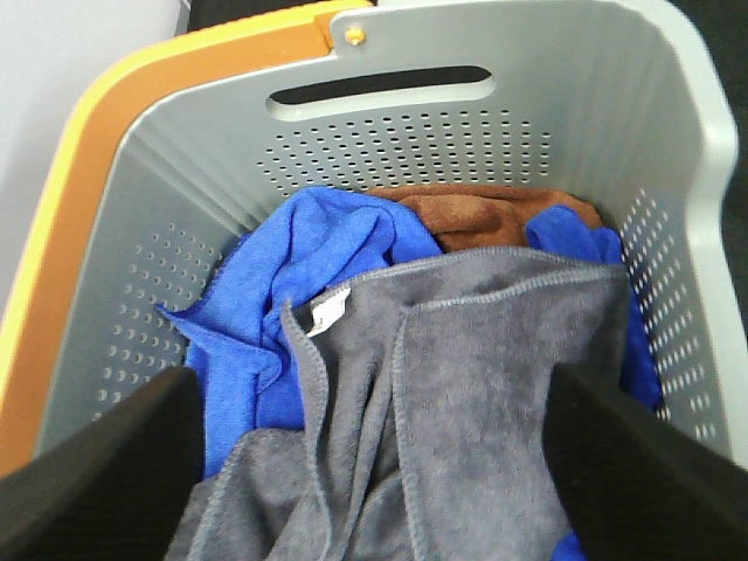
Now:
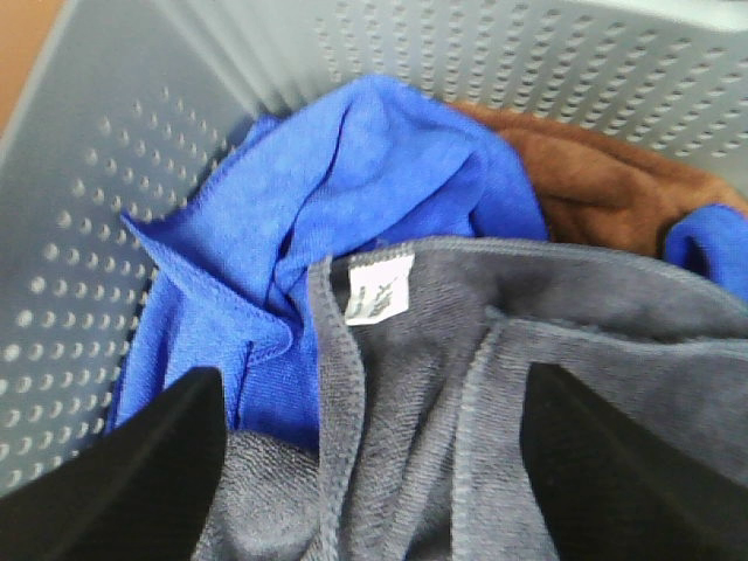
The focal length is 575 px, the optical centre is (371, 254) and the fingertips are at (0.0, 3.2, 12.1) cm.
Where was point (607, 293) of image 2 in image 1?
[474, 275]
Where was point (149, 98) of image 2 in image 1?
[163, 231]
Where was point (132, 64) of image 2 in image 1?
[149, 213]
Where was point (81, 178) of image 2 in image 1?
[129, 284]
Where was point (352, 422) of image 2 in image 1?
[321, 396]
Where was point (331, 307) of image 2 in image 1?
[295, 327]
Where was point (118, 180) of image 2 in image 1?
[152, 285]
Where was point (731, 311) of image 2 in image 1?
[549, 262]
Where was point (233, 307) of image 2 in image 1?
[237, 350]
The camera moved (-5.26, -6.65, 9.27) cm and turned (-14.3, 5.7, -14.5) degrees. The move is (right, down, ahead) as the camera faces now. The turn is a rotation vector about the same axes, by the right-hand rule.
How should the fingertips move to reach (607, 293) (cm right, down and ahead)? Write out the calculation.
Match in image 1: (474, 275)
Lens distortion: small
Without the rotation = (474, 275) rotated by (14.3, -5.7, 14.5) degrees = (427, 150)
Disparity in x = 427 - 607 = -180 px
Pixels from centre = 427 - 371 = 56 px
Depth = (focal length × move right - pixels from centre × move ahead) / disparity = (575 × (-5.26) - 56 × 9.27) / (-180) = (-3024.5 - 519.12) / (-180) = -3543.62 / (-180) = 19.7 cm
Right of the camera = (x - centre x) × depth / focal length = (607 - 371) × 19.7 / 575 = 8.1 cm
Down from the camera = (y - centre y) × depth / focal length = (293 - 254) × 19.7 / 575 = 1.3 cm
From the fingertips = (right, down, depth) - fingertips = (8.1, 1.3, 19.7) - (0.0, 3.2, 12.1) = (8.1, -1.9, 7.6) cm
Between the fingers? no
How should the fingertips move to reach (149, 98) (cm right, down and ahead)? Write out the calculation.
Match in image 1: (163, 231)
Lens distortion: small
Without the rotation = (163, 231) rotated by (14.3, -5.7, 14.5) degrees = (115, 14)
Disparity in y = 14 - 98 = -84 px
Pixels from centre = 14 - 254 = -240 px
Depth = (focal length × move down - pixels from centre × move ahead) / disparity = (575 × (-6.65) - (-240) × 9.27) / (-84) = (-3823.75 - (-2224.8)) / (-84) = -1598.95 / (-84) = 19.0 cm
Right of the camera = (x - centre x) × depth / focal length = (149 - 371) × 19.0 / 575 = -7.3 cm
Down from the camera = (y - centre y) × depth / focal length = (98 - 254) × 19.0 / 575 = -5.2 cm
From the fingertips = (right, down, depth) - fingertips = (-7.3, -5.2, 19.0) - (0.0, 3.2, 12.1) = (-7.3, -8.4, 6.9) cm
Between the fingers? no
